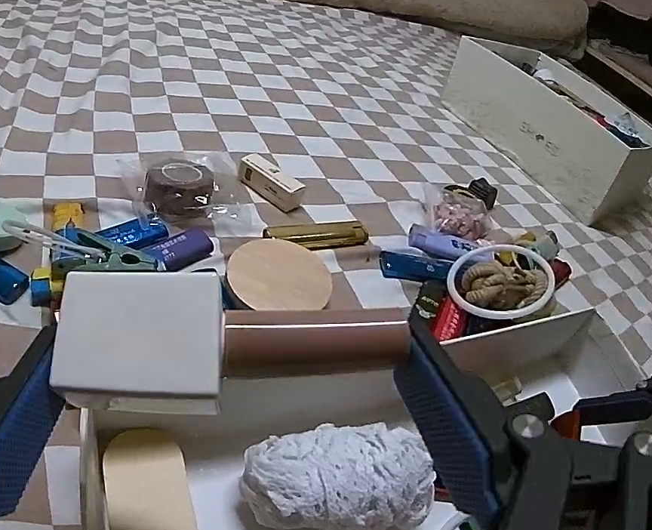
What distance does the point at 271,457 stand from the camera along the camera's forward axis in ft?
0.557

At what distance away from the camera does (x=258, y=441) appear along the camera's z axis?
0.205m

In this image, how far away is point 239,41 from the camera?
61.7 centimetres

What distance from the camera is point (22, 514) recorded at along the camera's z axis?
139 mm

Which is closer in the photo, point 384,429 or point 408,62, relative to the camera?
point 384,429

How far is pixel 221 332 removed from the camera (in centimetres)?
10.1

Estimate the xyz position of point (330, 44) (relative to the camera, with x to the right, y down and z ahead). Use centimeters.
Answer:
(1.8, -36.5, 72.0)

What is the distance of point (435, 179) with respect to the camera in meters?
0.475

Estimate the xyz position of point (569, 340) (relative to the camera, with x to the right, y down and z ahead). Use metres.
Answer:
(0.180, 0.058, 0.304)

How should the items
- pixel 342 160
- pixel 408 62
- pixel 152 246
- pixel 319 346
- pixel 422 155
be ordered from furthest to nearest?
pixel 408 62 → pixel 422 155 → pixel 342 160 → pixel 152 246 → pixel 319 346

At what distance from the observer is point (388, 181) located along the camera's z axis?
1.446ft

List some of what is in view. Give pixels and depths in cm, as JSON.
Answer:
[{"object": "gold lighter", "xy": [315, 234], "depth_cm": 33.3}, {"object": "pinkish-brown handle", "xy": [317, 346], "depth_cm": 10.8}, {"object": "wooden disc", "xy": [278, 273], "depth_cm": 28.6}]

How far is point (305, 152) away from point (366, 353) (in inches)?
13.77

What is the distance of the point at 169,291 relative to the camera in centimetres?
10.2

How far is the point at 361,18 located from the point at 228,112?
25.95 inches

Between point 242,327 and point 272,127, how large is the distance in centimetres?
38.2

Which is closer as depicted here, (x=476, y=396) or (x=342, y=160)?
(x=476, y=396)

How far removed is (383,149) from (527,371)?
291 mm
